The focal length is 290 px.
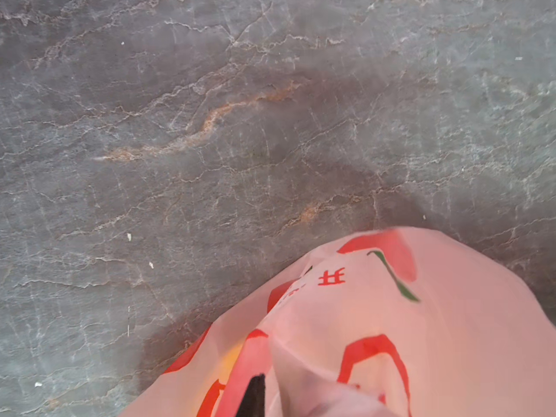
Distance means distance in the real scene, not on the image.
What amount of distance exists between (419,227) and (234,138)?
183 millimetres

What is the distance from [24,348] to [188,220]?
173 millimetres

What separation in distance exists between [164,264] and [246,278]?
7.2 centimetres

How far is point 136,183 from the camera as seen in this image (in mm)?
253

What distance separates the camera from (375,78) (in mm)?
264

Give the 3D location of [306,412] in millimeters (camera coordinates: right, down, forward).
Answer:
(8, 53, 78)

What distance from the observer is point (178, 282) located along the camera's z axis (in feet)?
0.84

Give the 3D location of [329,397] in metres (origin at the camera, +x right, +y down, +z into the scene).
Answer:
(0.015, 0.051, 0.081)

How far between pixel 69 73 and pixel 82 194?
93 mm

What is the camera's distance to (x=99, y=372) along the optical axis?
0.25 m

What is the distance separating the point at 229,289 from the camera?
10.14 inches

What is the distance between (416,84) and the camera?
0.27 meters

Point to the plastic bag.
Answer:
(456, 348)

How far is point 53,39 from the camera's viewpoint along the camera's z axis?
0.25m

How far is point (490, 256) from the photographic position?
0.27 metres
